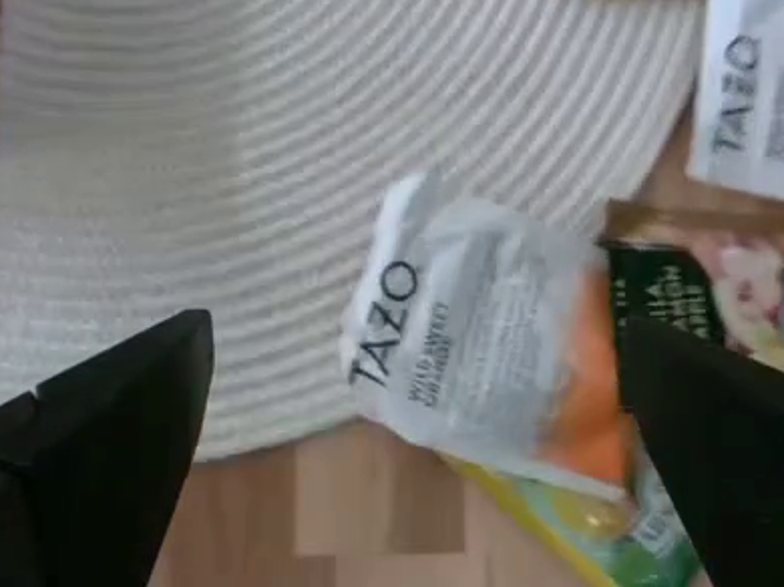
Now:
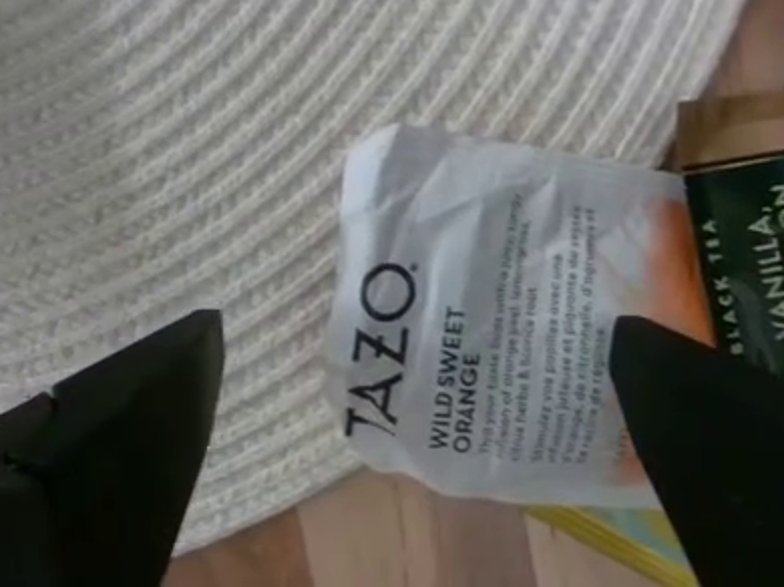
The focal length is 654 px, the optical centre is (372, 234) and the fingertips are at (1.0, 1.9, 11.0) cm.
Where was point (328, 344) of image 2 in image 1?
[349, 314]
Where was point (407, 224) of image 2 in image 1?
[419, 240]
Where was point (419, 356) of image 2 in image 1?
[411, 331]
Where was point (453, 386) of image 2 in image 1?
[431, 356]
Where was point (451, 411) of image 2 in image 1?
[427, 374]
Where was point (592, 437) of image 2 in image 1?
[522, 412]
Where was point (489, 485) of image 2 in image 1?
[445, 437]
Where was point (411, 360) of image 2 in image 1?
[405, 332]
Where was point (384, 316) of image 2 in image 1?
[394, 297]
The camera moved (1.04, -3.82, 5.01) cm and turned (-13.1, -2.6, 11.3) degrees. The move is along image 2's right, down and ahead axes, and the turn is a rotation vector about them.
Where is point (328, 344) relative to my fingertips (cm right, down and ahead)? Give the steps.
Same point in image 1: (349, 314)
Lens distortion: small
Without the rotation = (349, 314) rotated by (13.1, 2.6, -11.3) degrees = (380, 165)
Disparity in y = 165 − 344 = -179 px
Pixels from centre = 165 − 234 = -69 px
Depth = (focal length × move down − pixels from centre × move ahead) ÷ disparity = (654 × (-3.82) − (-69) × 5.01) ÷ (-179) = (-2498.28 − (-345.69)) ÷ (-179) = -2152.59 ÷ (-179) = 12.0 cm
Right of the camera = (x − centre x) × depth ÷ focal length = (328 − 372) × 12.0 ÷ 654 = -0.8 cm
Down from the camera = (y − centre y) × depth ÷ focal length = (344 − 234) × 12.0 ÷ 654 = 2.0 cm
Offset = (right, down, depth) − fingertips = (-0.8, 2.0, 12.0) − (1.0, 1.9, 11.0) = (-1.8, 0.1, 1.0) cm
Between the fingers? maybe
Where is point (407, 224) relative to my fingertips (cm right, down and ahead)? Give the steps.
Same point in image 1: (419, 240)
Lens distortion: small
Without the rotation = (419, 240) rotated by (13.1, 2.6, -11.3) degrees = (436, 76)
Disparity in y = 76 − 224 = -148 px
Pixels from centre = 76 − 234 = -158 px
Depth = (focal length × move down − pixels from centre × move ahead) ÷ disparity = (654 × (-3.82) − (-158) × 5.01) ÷ (-148) = (-2498.28 − (-791.58)) ÷ (-148) = -1706.7 ÷ (-148) = 11.5 cm
Right of the camera = (x − centre x) × depth ÷ focal length = (407 − 372) × 11.5 ÷ 654 = 0.6 cm
Down from the camera = (y − centre y) × depth ÷ focal length = (224 − 234) × 11.5 ÷ 654 = -0.2 cm
Offset = (right, down, depth) − fingertips = (0.6, -0.2, 11.5) − (1.0, 1.9, 11.0) = (-0.4, -2.1, 0.5) cm
Between the fingers? maybe
